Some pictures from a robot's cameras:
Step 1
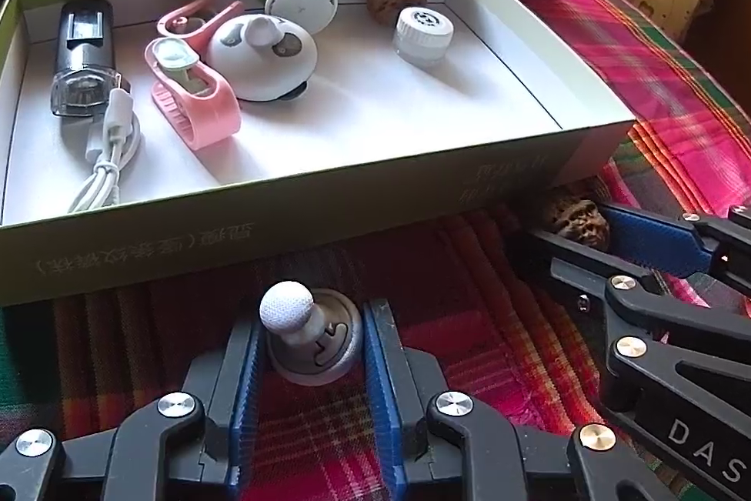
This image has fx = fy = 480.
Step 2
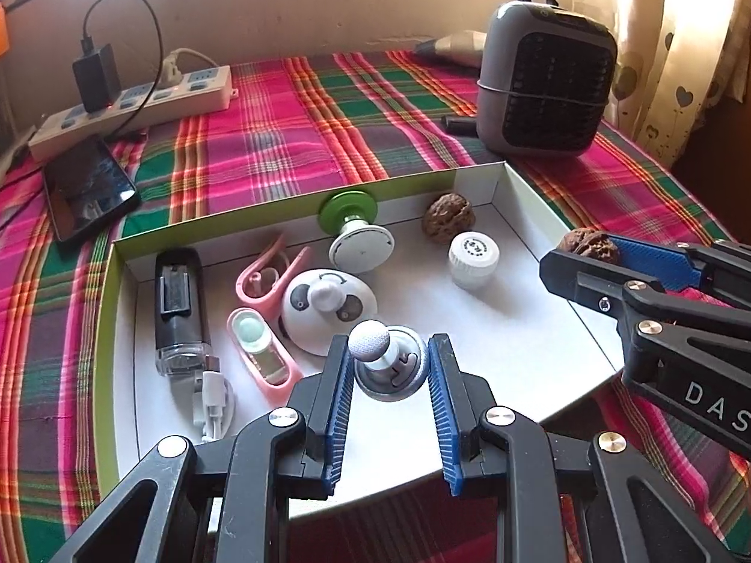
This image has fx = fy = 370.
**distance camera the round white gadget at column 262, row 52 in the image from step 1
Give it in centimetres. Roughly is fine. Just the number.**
18

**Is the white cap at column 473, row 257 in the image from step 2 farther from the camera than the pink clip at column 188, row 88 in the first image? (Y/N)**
Y

